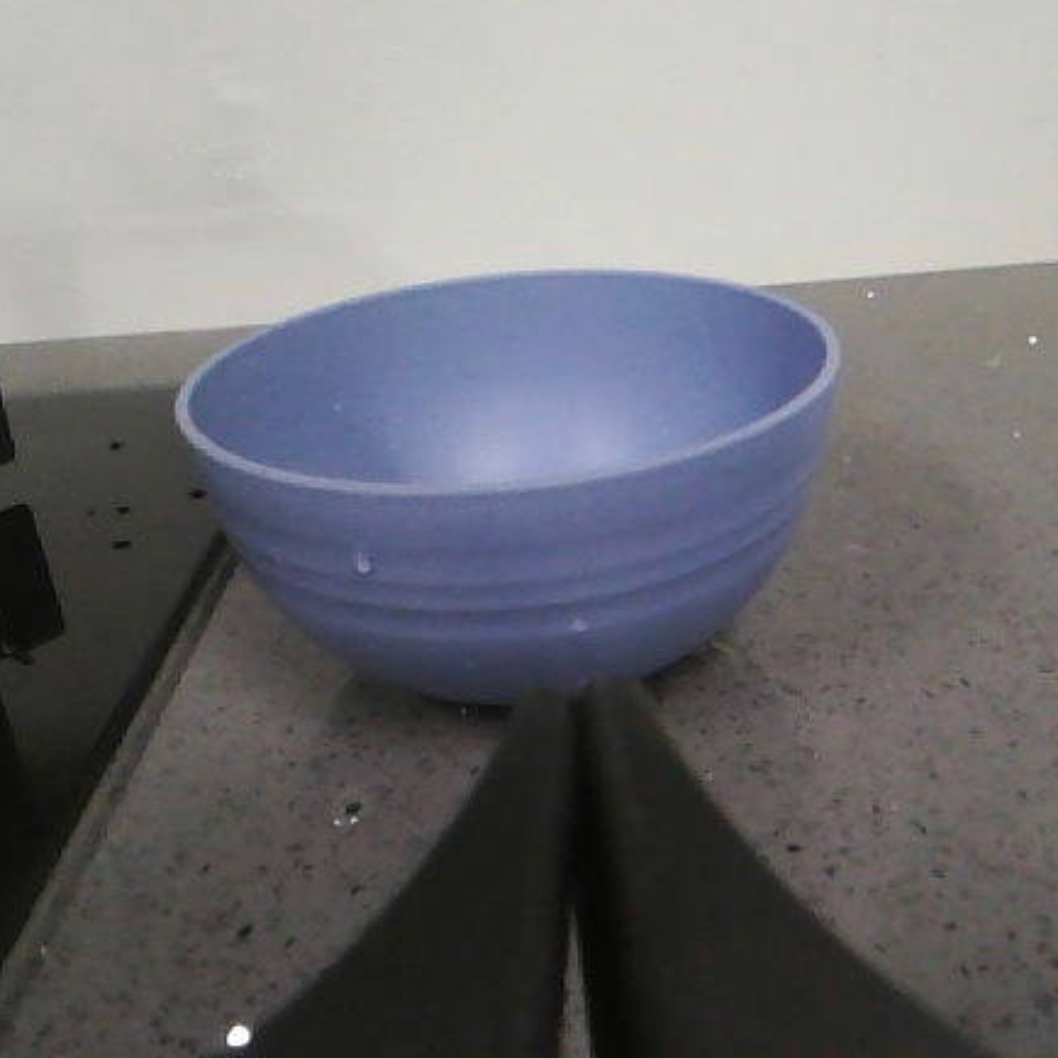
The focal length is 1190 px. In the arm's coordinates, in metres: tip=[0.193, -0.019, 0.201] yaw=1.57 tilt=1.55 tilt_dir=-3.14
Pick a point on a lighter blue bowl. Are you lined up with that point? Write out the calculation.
Lighter blue bowl: pixel (418, 449)
Going straight down, the gripper lands: below the image
Gap right in the image ≈ -0.051 m
Gap up in the image ≈ 0.216 m
Image right, in the arm's axes = (cos(yaw), sin(yaw)) = (cos(1.57), sin(1.57)) = (0.001, 1.000)
Image up, in the arm's axes = (-sin(yaw), cos(yaw)) = (-1.000, 0.001)
Move = gap right × image right + gap up × image up = -0.051 × (0.001, 1.000) + 0.216 × (-1.000, 0.001) = (-0.216, -0.051) m
Target = tip + move = (0.193, -0.019) + (-0.216, -0.051) = (-0.023, -0.070) m
Length of the move = √((-0.216)² + (-0.051)²) = 0.222 m
Lined up (within 0.02 m)? 0.222 ≥ 0.02, so no
